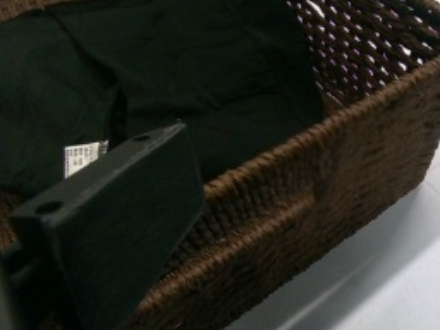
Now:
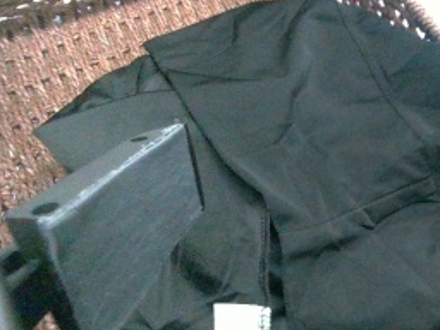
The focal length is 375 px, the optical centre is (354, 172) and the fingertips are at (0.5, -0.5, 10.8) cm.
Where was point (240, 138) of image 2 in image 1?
[105, 43]
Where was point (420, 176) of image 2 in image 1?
[260, 70]
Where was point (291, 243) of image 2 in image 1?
[136, 104]
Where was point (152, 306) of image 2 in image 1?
[13, 156]
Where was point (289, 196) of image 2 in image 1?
[141, 77]
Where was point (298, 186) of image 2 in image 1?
[153, 76]
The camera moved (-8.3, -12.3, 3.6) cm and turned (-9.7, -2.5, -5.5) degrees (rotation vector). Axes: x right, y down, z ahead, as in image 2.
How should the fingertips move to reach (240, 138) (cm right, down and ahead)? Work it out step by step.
Same point in image 1: (105, 43)
Lens distortion: small
Without the rotation = (105, 43) rotated by (9.7, 2.5, 5.5) degrees = (126, -53)
Parallax in y = -53 - 138 = -191 px
Pixels from centre = -53 - 172 = -225 px
Depth = (focal length × move down - pixels from centre × move ahead) / parallax = (375 × (-12.3) - (-225) × 3.6) / (-191) = (-4612.5 - (-810)) / (-191) = -3802.5 / (-191) = 19.9 cm
Right of the camera = (x - centre x) × depth / focal length = (240 - 354) × 19.9 / 375 = -6.0 cm
Down from the camera = (y - centre y) × depth / focal length = (138 - 172) × 19.9 / 375 = -1.8 cm
From the fingertips = (right, down, depth) - fingertips = (-6.0, -1.8, 19.9) - (0.5, -0.5, 10.8) = (-6.5, -1.3, 9.1) cm
If I closed now, would that point be between the fingertips? no
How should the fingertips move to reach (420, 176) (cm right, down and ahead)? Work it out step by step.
Same point in image 1: (260, 70)
Lens distortion: small
Without the rotation = (260, 70) rotated by (9.7, 2.5, 5.5) degrees = (286, -9)
Parallax in y = -9 - 176 = -185 px
Pixels from centre = -9 - 172 = -181 px
Depth = (focal length × move down - pixels from centre × move ahead) / parallax = (375 × (-12.3) - (-181) × 3.6) / (-185) = (-4612.5 - (-651.6)) / (-185) = -3960.9 / (-185) = 21.4 cm
Right of the camera = (x - centre x) × depth / focal length = (420 - 354) × 21.4 / 375 = 3.8 cm
Down from the camera = (y - centre y) × depth / focal length = (176 - 172) × 21.4 / 375 = 0.2 cm
From the fingertips = (right, down, depth) - fingertips = (3.8, 0.2, 21.4) - (0.5, -0.5, 10.8) = (3.3, 0.7, 10.6) cm
If I closed now, would that point be between the fingertips? no
